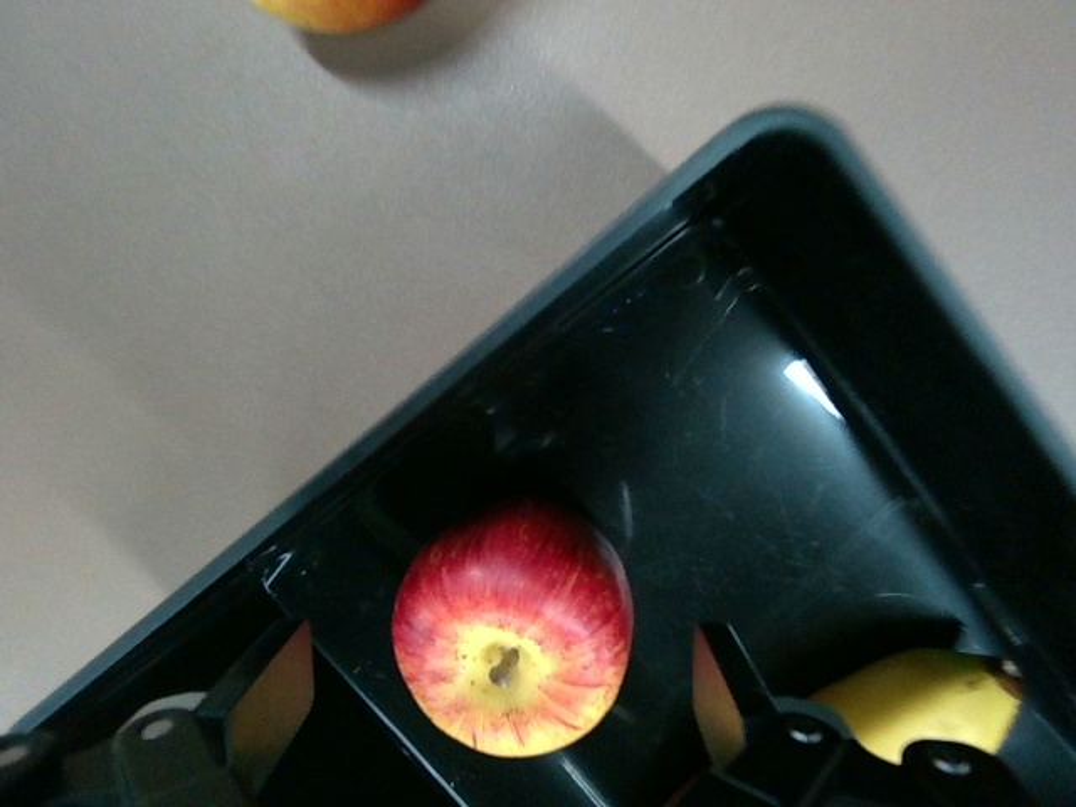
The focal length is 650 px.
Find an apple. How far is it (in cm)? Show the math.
Location: (513, 627)
Opposite edges: (463, 525), (571, 742)
Apparent size = √((571 − 463)² + (742 − 525)²) = 242 px
Real size ≈ 6.8 cm
Depth = focal length × real size ÷ apparent size = 650 × 6.8 ÷ 242 = 18.3 cm
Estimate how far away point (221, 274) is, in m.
0.235
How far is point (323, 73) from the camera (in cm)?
21.4
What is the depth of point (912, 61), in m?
0.192
